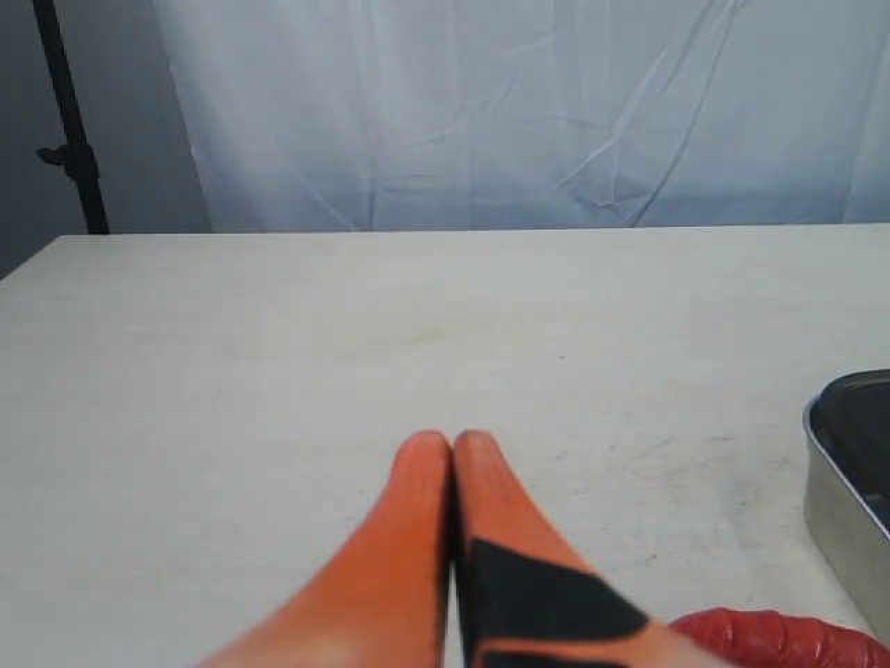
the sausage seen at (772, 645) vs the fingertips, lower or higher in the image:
lower
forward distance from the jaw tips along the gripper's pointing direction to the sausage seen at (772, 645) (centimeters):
10
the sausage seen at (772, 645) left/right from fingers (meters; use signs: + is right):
0.12
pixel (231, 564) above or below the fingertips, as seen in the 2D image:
below
